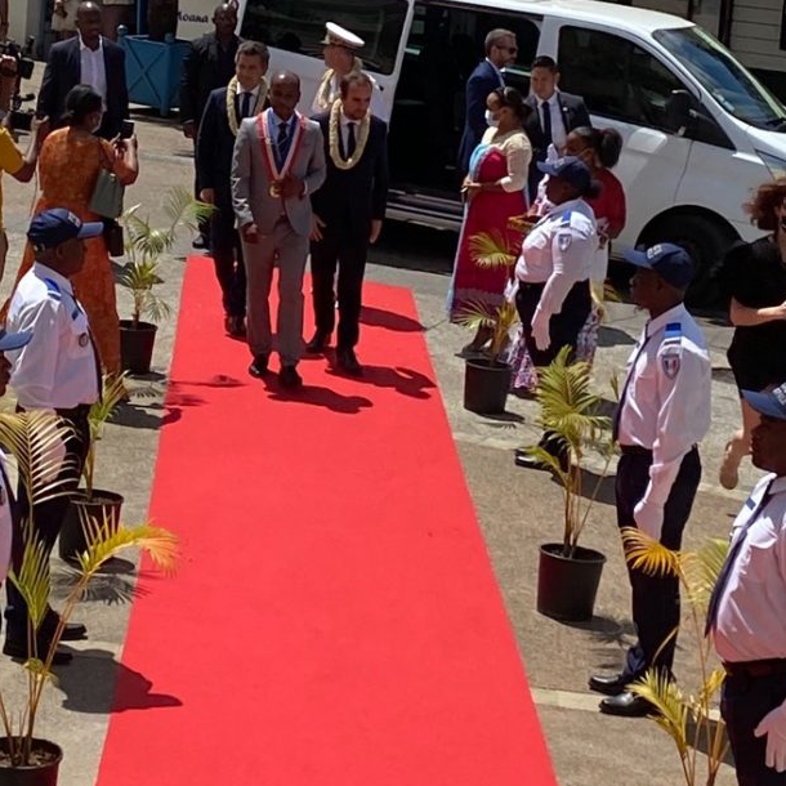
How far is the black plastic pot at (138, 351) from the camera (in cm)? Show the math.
Edges: (138, 320), (138, 377)
True size ≈ 35.2 cm
Apparent size = 377 - 320 = 57 px
Focal length ≈ 2020 px
Depth = focal length · true size / apparent size = 2020 · 35.2 / 57 = 1247.4 cm
